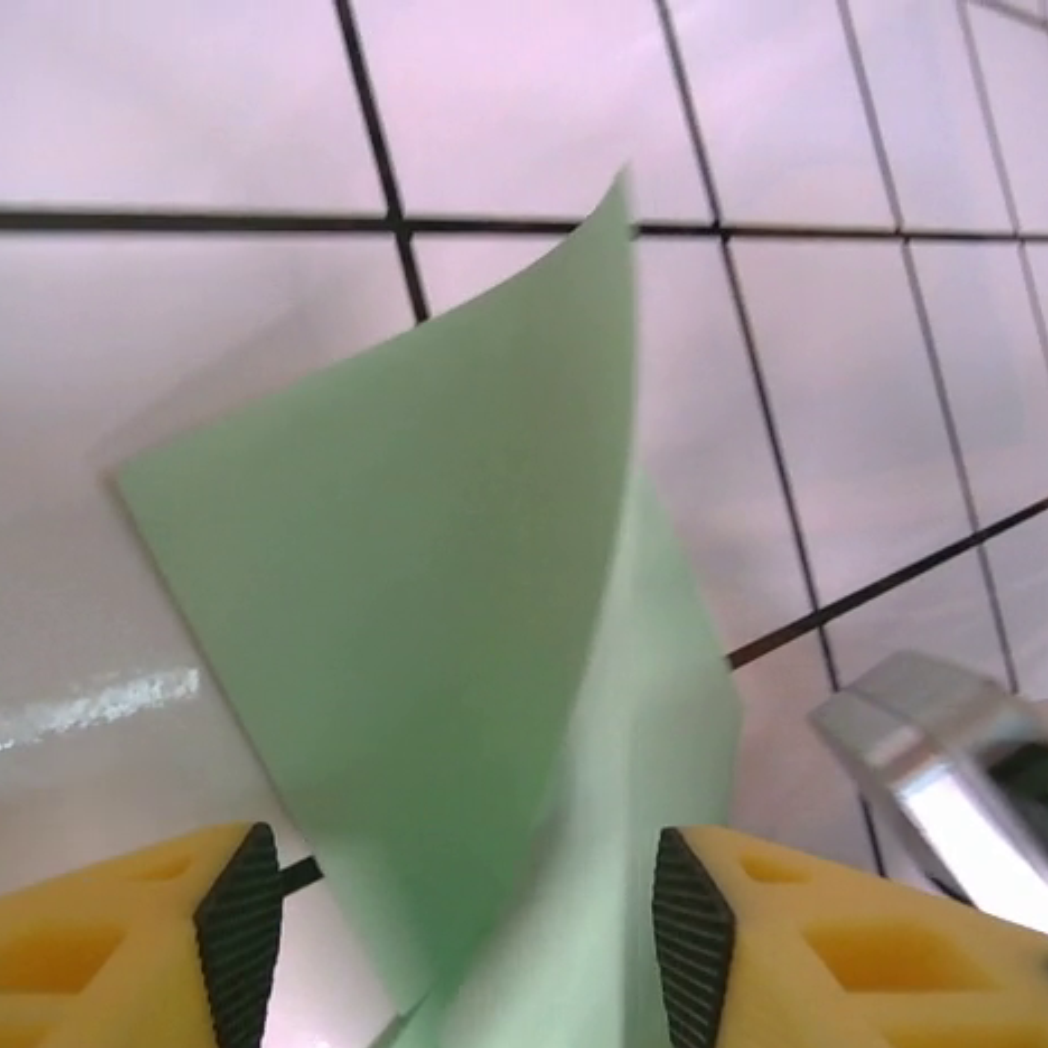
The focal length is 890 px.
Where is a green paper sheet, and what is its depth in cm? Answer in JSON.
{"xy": [417, 554], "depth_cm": 15.2}
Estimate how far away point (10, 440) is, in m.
0.117
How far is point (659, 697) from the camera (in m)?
0.183
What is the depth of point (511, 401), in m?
0.168
